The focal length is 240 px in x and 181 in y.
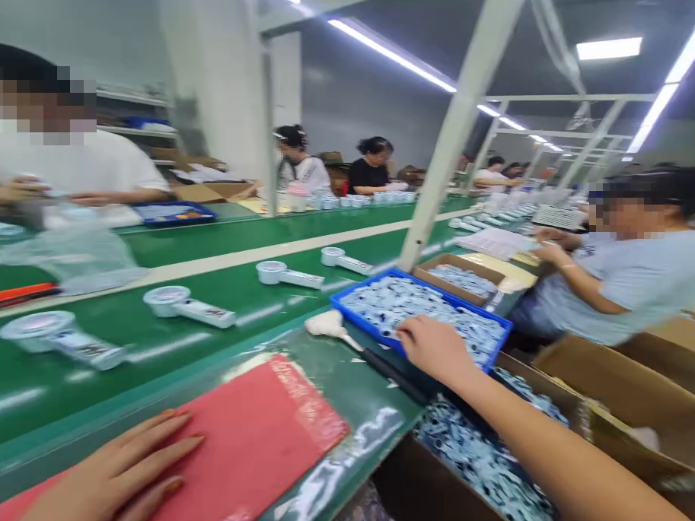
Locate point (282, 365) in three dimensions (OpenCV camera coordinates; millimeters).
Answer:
(-102, 223, 406)

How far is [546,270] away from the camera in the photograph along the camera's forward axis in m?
0.99

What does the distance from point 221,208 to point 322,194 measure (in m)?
0.48

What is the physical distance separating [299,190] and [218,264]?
0.72 meters

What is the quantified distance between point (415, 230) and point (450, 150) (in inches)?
8.91

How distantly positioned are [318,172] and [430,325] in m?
1.67

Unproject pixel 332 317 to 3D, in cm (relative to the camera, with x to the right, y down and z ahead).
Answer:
(-2.6, 14.5, 47.7)

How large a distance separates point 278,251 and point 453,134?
0.58 metres

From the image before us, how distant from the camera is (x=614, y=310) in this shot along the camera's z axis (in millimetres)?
658

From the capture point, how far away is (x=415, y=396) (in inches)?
14.36

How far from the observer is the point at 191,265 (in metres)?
0.64

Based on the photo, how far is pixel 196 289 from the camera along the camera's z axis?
0.61 m

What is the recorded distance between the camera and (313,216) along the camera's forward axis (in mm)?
1275

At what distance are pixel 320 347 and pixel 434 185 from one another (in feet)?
1.59

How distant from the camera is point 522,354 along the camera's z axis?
3.366 ft

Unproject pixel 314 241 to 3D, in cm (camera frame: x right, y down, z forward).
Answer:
(-10.4, -8.4, 80.4)

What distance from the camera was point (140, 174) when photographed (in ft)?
3.37

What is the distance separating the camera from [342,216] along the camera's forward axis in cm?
145.5
